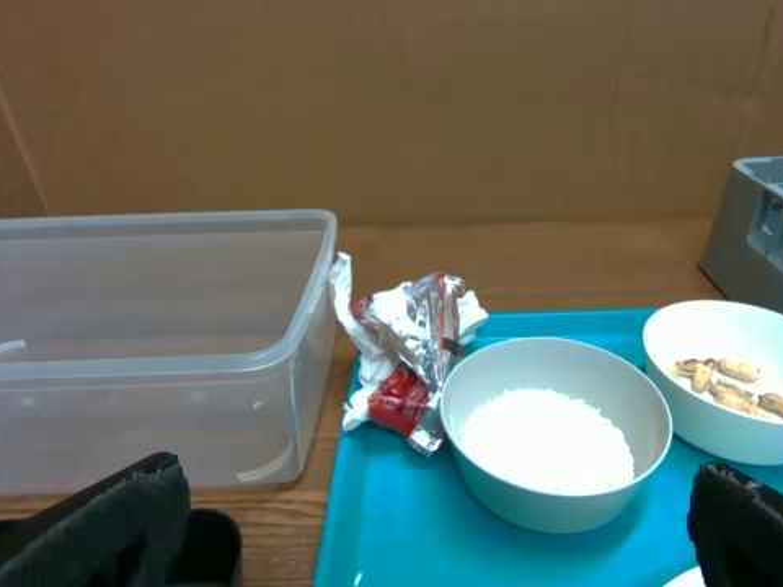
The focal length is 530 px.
- to point at the teal tray near x=411, y=535 how must the gripper move in left right and up down
I need it in centimetres.
- Adjust 1.4 cm to the left and 15.6 cm down.
- How far forward of the tool tip is the teal tray near x=411, y=535, along the tool axis, in centimetres?
- 11.7 cm or so.
